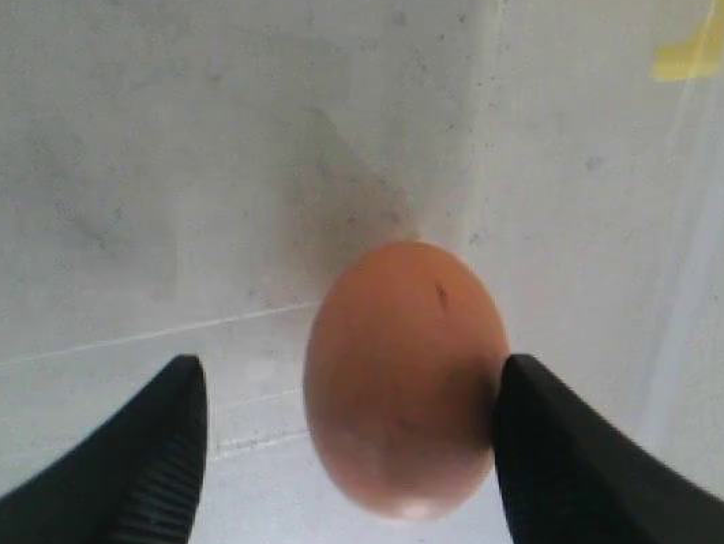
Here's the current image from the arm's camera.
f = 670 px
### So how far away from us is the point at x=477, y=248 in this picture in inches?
~6.6 in

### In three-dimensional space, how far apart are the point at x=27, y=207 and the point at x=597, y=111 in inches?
~5.0 in

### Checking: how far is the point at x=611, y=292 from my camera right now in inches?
~7.6 in

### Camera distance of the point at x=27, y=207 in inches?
~5.0 in

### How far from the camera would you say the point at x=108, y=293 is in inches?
~5.6 in

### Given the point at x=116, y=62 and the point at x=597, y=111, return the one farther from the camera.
the point at x=597, y=111

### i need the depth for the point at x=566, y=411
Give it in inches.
~3.9 in

